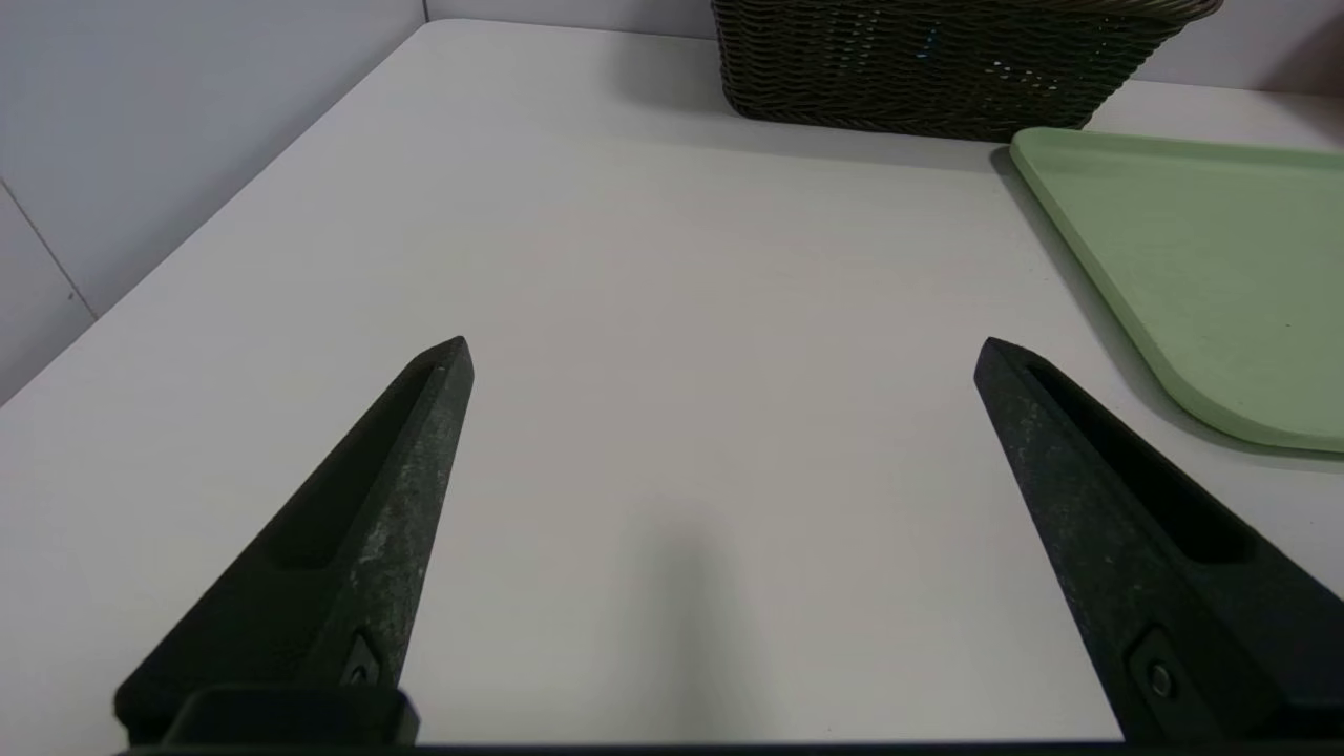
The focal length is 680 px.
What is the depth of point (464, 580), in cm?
19.9
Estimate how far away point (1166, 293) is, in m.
0.323
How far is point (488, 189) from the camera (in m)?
0.362
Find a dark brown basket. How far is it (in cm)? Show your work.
Pixel: (968, 69)
Opposite edges: (721, 70), (1133, 70)
Apparent span = 1133 - 721 = 412 px
True span: about 24.0 cm
Depth = focal length * true span / apparent span = 680 * 24.0 / 412 = 39.6 cm
